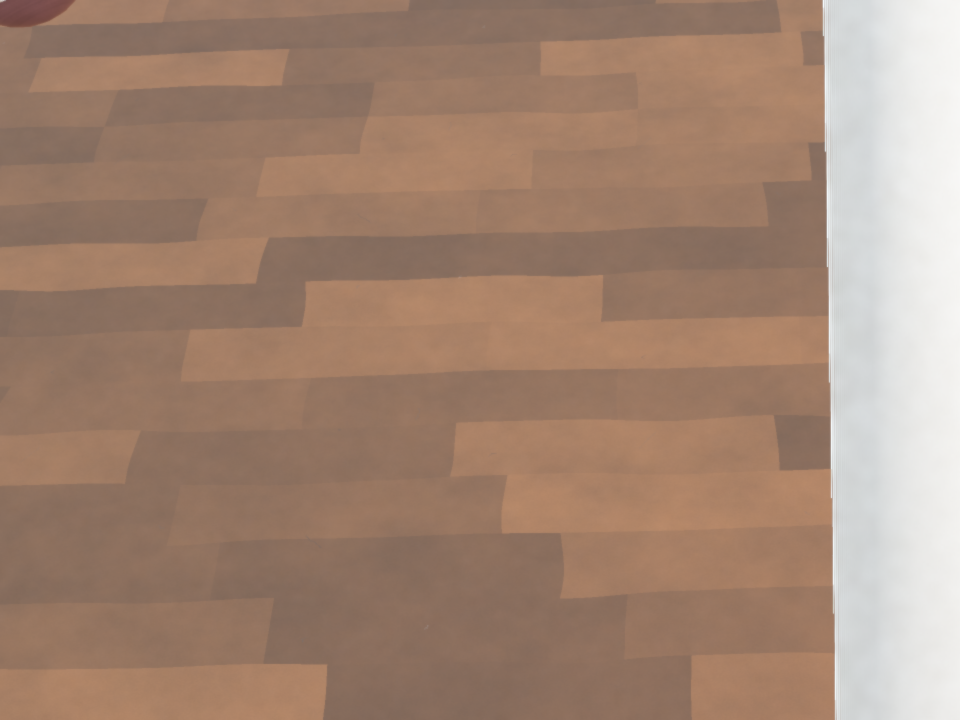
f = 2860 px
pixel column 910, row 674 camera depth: 94.5 cm
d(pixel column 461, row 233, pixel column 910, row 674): 88.6 cm
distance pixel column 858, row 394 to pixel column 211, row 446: 75.8 cm
